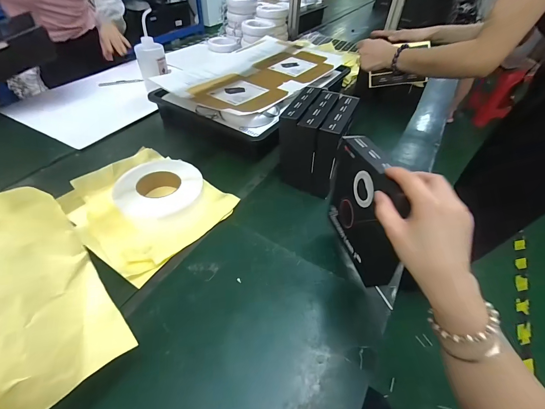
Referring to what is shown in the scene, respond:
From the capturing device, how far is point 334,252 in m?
0.458

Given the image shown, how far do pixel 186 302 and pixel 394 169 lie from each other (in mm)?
337

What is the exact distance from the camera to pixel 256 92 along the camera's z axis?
694 mm

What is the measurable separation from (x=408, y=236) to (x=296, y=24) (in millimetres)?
1368

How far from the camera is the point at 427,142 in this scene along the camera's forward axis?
2.281 feet

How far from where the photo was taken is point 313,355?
350 mm

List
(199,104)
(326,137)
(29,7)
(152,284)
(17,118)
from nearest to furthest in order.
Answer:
(152,284) < (326,137) < (199,104) < (17,118) < (29,7)

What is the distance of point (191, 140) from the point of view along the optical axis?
72.6 centimetres

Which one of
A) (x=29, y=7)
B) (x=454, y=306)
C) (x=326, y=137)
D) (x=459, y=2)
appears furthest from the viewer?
(x=459, y=2)

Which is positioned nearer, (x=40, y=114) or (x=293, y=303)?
(x=293, y=303)

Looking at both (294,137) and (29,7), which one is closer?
(294,137)

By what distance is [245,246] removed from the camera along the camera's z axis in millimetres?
470

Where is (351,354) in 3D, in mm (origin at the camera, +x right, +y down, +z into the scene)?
(104, 199, 359)

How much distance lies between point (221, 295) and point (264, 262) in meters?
0.086

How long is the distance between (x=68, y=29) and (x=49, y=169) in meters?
0.926

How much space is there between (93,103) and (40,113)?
13.1 cm

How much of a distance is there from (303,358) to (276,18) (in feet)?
4.010

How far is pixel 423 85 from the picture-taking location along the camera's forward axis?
2.516 ft

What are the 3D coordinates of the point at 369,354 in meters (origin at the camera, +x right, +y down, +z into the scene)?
(0.131, 0.202, 0.364)

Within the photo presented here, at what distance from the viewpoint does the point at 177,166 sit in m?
0.560

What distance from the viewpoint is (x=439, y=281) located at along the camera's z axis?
0.249 meters

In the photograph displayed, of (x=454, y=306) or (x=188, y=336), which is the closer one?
(x=454, y=306)

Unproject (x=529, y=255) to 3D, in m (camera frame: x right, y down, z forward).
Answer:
(1.686, 0.335, 1.777)
